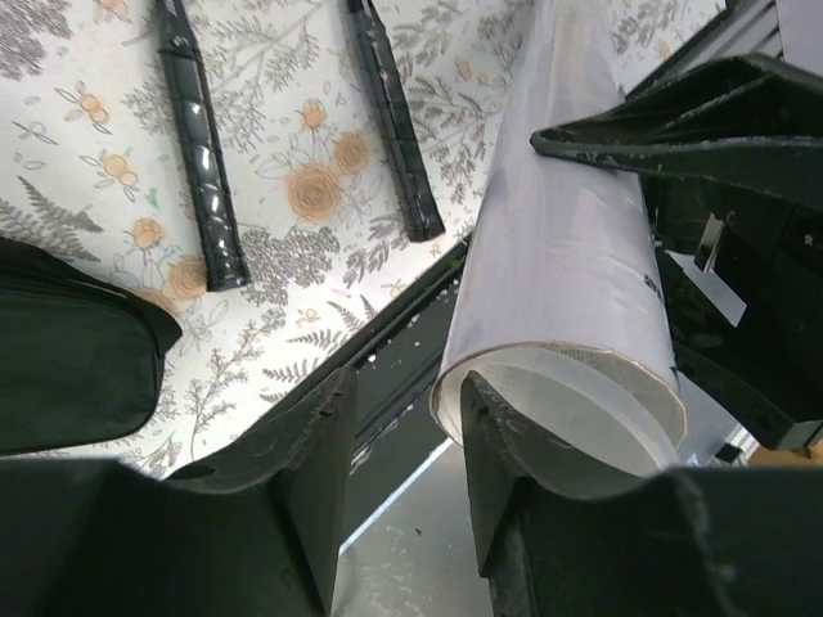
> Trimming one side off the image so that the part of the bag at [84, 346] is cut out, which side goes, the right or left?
left
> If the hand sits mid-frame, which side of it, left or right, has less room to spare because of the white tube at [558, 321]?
right
